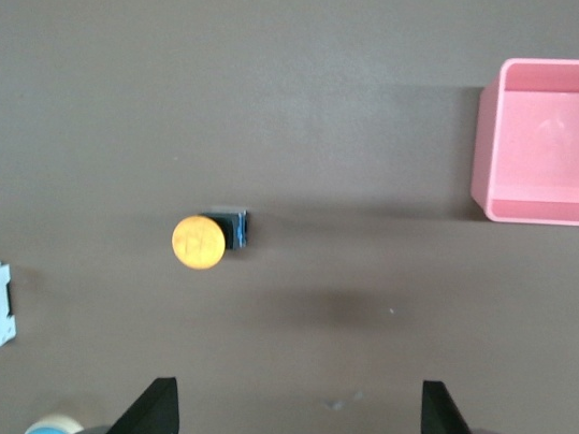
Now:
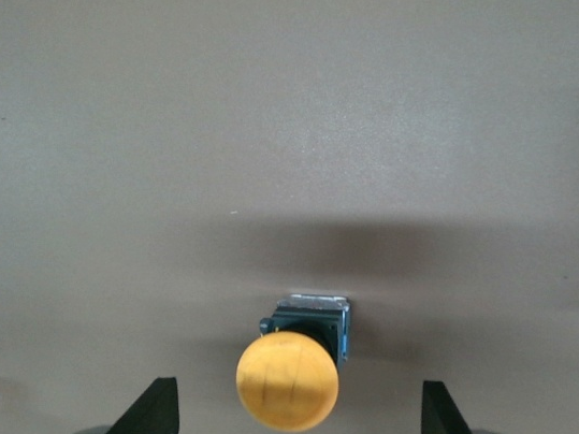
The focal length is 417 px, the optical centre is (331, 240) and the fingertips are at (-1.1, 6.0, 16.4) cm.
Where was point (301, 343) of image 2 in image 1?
[204, 221]
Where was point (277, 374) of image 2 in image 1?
[192, 237]
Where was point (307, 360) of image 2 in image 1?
[207, 229]
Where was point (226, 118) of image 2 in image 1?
[169, 99]
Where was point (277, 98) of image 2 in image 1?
[200, 87]
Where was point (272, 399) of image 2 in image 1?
[190, 250]
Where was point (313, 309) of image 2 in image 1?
[222, 214]
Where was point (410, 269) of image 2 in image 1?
[282, 193]
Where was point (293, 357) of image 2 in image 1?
[200, 227]
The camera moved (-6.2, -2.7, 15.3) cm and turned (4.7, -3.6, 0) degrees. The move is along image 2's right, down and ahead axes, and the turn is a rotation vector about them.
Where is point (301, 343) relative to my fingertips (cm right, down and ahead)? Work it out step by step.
Same point in image 1: (204, 221)
Lens distortion: small
With the camera's turn undone = (204, 221) rotated by (-4.7, 3.6, 0) degrees = (232, 255)
Parallax in y = 255 - 343 = -88 px
Pixels from centre = 255 - 240 = 15 px
Depth = (focal length × move down - pixels from centre × move ahead) / parallax = (417 × (-2.7) - 15 × 15.3) / (-88) = (-1125.9 - 229.5) / (-88) = -1355.4 / (-88) = 15.4 cm
Right of the camera = (x - centre x) × depth / focal length = (301 - 331) × 15.4 / 417 = -1.1 cm
Down from the camera = (y - centre y) × depth / focal length = (343 - 240) × 15.4 / 417 = 3.8 cm
Offset = (right, down, depth) - fingertips = (-1.1, 3.8, 15.4) - (-1.1, 6.0, 16.4) = (0.0, -2.2, -1.0) cm
Is that point where the fingertips would close? no
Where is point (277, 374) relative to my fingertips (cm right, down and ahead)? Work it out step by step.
Same point in image 1: (192, 237)
Lens distortion: small
With the camera's turn undone = (192, 237) rotated by (-4.7, 3.6, 0) degrees = (220, 271)
Parallax in y = 271 - 374 = -103 px
Pixels from centre = 271 - 240 = 31 px
Depth = (focal length × move down - pixels from centre × move ahead) / parallax = (417 × (-2.7) - 31 × 15.3) / (-103) = (-1125.9 - 474.3) / (-103) = -1600.2 / (-103) = 15.5 cm
Right of the camera = (x - centre x) × depth / focal length = (277 - 331) × 15.5 / 417 = -2.0 cm
Down from the camera = (y - centre y) × depth / focal length = (374 - 240) × 15.5 / 417 = 5.0 cm
Offset = (right, down, depth) - fingertips = (-2.0, 5.0, 15.5) - (-1.1, 6.0, 16.4) = (-0.9, -1.0, -0.9) cm
Is that point where the fingertips would close? maybe
